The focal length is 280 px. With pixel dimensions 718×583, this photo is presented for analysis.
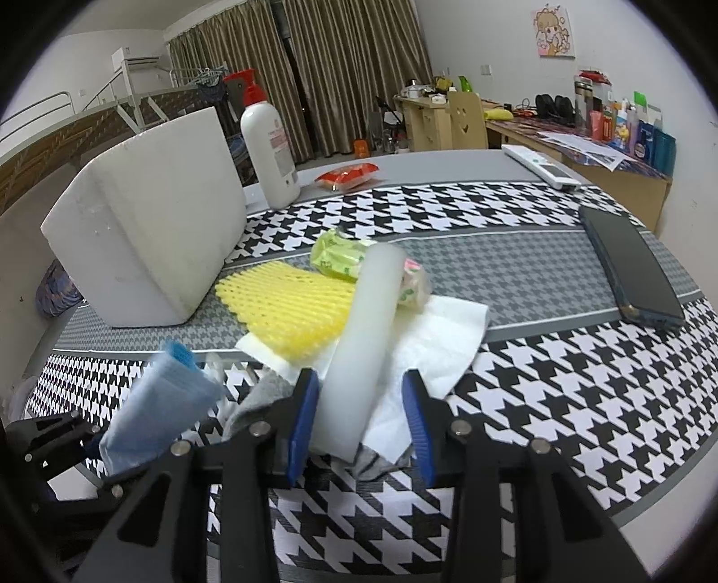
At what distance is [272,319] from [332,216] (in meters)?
0.18

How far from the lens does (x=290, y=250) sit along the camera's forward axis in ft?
0.84

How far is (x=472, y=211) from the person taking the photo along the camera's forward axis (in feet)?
0.81

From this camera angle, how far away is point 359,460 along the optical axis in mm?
107

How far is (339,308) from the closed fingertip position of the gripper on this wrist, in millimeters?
38

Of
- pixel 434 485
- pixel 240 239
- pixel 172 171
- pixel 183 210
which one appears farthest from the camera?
pixel 240 239

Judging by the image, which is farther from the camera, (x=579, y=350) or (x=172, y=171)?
(x=172, y=171)

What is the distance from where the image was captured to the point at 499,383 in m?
0.12

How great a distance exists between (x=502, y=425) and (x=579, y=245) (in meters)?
0.19

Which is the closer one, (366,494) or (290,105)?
(366,494)

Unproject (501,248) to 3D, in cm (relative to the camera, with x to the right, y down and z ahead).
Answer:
(11.6, -4.7, 20.1)

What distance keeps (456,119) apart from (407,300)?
3.888 ft

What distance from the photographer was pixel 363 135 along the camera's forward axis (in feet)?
10.44

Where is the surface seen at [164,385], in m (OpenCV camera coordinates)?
(-0.079, 0.033, 0.088)

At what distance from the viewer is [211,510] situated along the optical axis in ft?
0.32

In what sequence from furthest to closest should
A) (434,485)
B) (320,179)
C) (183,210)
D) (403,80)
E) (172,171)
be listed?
(403,80) > (320,179) > (183,210) > (172,171) > (434,485)

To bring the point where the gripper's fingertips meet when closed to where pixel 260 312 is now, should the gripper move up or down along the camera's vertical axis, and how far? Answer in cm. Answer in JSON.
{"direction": "up", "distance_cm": 3.3}

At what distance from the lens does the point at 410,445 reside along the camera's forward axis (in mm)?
112

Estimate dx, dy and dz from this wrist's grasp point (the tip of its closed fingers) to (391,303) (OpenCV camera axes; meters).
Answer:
(0.014, -0.037, 0.001)

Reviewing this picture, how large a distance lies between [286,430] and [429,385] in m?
0.07

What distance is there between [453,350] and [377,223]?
6.55 inches

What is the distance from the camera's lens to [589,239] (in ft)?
0.62

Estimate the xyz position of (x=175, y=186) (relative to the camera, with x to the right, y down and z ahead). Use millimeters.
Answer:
(-157, -101, 180)

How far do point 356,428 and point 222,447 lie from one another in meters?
0.06

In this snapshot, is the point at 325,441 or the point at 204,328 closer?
the point at 325,441

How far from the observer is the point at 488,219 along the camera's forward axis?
23.4cm

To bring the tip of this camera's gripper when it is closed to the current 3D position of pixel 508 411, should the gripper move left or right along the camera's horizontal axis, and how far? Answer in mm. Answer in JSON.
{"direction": "right", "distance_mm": 72}
